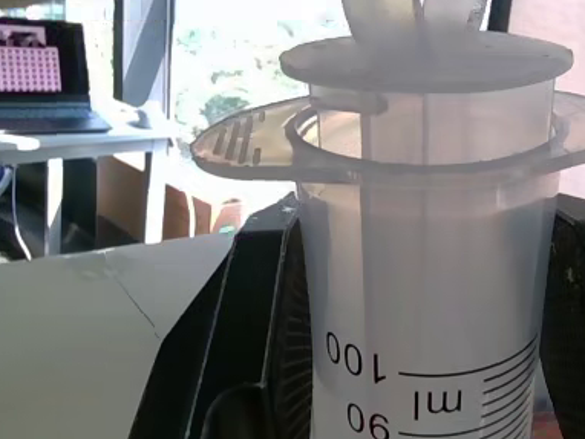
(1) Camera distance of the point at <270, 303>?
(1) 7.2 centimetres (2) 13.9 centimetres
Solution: 1
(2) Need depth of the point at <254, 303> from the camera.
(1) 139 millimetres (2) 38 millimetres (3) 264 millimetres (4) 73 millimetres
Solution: 4
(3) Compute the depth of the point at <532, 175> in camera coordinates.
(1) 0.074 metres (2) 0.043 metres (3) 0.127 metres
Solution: 1
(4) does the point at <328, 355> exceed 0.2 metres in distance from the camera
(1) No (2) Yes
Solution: 1
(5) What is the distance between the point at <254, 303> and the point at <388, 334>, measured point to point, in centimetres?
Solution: 2.0 centimetres
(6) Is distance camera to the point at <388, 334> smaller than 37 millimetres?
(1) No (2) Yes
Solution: 1
